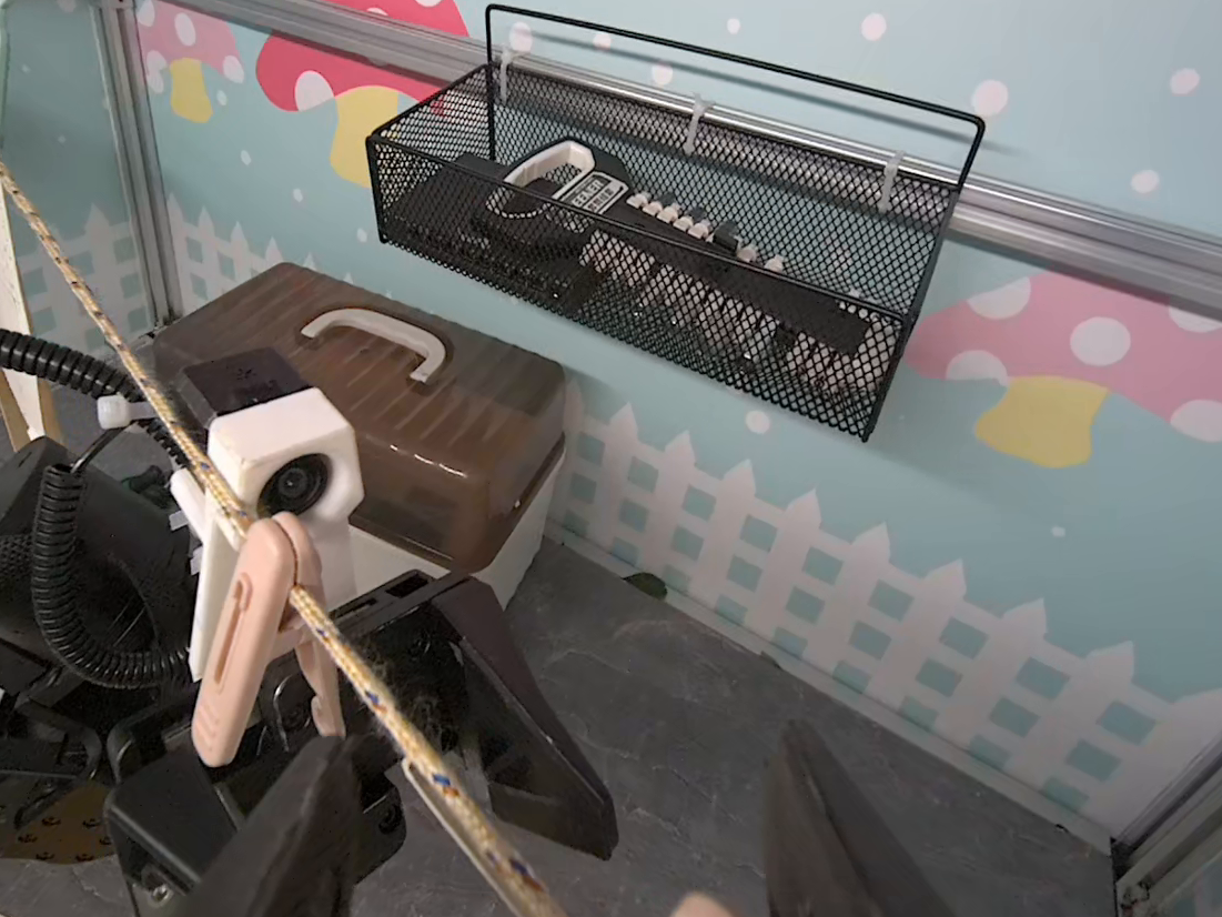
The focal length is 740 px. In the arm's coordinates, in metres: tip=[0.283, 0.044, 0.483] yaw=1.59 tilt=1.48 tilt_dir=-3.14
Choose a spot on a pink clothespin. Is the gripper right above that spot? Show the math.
Pink clothespin: pixel (259, 632)
Spot straight below the gripper: below the picture
Offset right in the picture ≈ -0.064 m
Offset up in the picture ≈ 0.068 m
Picture right, in the arm's axes = (cos(yaw), sin(yaw)) = (cos(1.59), sin(1.59)) = (-0.019, 1.000)
Picture up, in the arm's axes = (-sin(yaw), cos(yaw)) = (-1.000, -0.019)
Move = offset right × picture right + offset up × picture up = -0.064 × (-0.019, 1.000) + 0.068 × (-1.000, -0.019) = (-0.067, -0.065) m
New position = tip + move = (0.283, 0.044) + (-0.067, -0.065) = (0.216, -0.021) m
Length of the move = √((-0.067)² + (-0.065)²) = 0.093 m
Lined up (within 0.02 m)? 0.093 ≥ 0.02, so no
